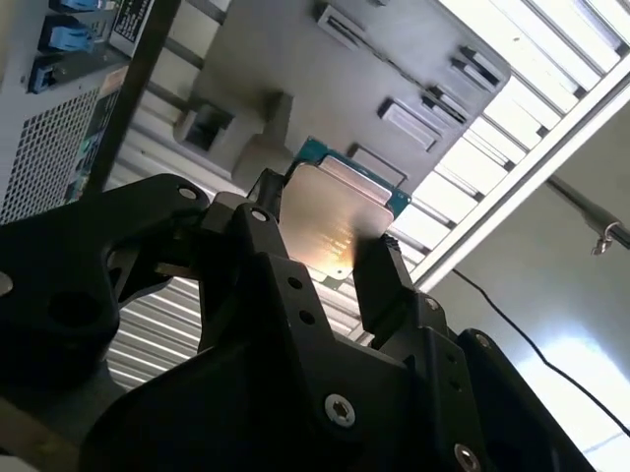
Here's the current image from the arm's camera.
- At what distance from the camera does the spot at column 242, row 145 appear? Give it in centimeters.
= 34.9
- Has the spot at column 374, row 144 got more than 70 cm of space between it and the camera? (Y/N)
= N
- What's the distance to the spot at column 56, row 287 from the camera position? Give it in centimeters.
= 6.3
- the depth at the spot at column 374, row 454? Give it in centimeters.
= 6.5
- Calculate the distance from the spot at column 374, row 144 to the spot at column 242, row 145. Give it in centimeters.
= 11.8
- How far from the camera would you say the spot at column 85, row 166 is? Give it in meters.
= 0.327
